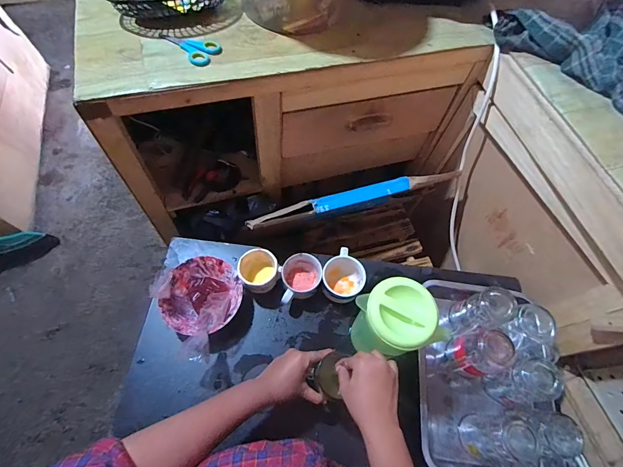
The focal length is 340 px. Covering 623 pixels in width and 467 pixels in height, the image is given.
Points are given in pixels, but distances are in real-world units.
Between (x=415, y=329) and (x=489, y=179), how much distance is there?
0.487 m

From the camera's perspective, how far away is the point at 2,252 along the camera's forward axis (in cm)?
149.3

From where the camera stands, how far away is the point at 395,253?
93.2 cm

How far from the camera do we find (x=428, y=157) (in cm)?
98.0

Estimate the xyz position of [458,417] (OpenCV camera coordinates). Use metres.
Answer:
(0.278, 0.346, 0.643)

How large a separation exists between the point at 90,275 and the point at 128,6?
1.248 metres

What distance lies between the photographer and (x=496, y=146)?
762 millimetres

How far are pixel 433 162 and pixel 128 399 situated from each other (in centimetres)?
92.9

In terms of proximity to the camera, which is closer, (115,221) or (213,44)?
(213,44)

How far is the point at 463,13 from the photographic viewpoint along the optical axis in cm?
76.5

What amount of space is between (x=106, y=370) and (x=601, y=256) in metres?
1.636

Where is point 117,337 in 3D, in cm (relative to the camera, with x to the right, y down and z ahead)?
(-81.7, 43.8, 143.5)

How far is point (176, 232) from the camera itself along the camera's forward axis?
0.916 m

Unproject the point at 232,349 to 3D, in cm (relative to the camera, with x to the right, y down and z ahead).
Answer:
(-15.5, 22.8, 66.9)

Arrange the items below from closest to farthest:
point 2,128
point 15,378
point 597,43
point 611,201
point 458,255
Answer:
point 611,201 → point 597,43 → point 458,255 → point 15,378 → point 2,128

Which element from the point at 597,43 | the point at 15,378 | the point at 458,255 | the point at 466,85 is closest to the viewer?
the point at 597,43

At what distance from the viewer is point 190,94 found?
23.05 inches

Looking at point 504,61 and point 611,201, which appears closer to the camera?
point 611,201

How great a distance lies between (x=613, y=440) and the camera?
0.668 meters

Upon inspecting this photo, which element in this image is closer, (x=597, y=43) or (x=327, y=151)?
(x=597, y=43)

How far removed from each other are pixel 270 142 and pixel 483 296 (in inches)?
20.69

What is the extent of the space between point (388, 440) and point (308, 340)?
286 mm

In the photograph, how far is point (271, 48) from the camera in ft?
2.064
